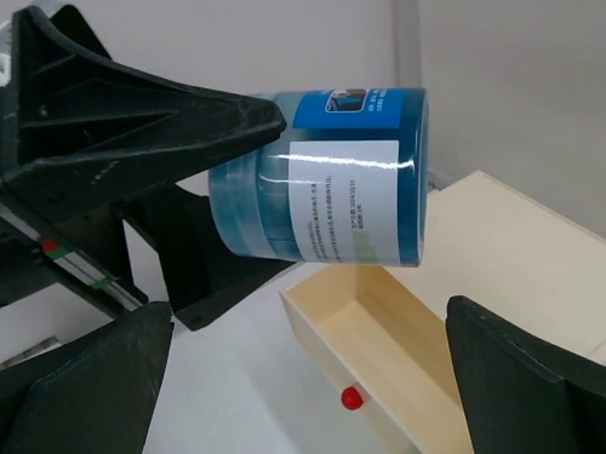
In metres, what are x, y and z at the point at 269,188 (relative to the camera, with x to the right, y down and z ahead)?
(-0.011, -0.013, 0.158)

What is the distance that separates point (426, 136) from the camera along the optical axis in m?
0.158

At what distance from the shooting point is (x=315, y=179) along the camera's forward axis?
154 mm

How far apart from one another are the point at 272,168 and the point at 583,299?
324 millimetres

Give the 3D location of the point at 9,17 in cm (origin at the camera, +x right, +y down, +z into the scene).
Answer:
(-32.7, -23.3, 55.3)

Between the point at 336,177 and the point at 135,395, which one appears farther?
the point at 336,177

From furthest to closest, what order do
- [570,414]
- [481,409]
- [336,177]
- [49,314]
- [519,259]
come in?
[49,314] > [519,259] > [336,177] > [481,409] > [570,414]

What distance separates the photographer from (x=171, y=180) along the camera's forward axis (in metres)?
0.155

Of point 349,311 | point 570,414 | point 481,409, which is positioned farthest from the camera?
point 349,311

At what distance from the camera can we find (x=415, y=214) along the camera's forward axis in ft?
0.496

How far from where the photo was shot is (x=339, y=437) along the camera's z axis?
22.25 inches

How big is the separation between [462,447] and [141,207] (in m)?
0.310

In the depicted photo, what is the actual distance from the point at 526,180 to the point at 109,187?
0.701m

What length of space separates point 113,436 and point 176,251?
0.418 ft

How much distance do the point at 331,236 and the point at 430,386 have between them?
0.315 metres

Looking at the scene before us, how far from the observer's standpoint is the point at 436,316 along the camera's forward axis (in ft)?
1.275

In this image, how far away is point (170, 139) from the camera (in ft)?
0.509

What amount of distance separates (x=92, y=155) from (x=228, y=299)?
9.6 centimetres

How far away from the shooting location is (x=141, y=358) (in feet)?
0.409

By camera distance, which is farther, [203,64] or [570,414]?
[203,64]

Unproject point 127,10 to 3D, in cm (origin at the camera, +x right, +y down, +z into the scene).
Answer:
(-21.7, -26.9, 61.2)

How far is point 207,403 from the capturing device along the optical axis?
637 mm

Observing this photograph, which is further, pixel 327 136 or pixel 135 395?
pixel 327 136
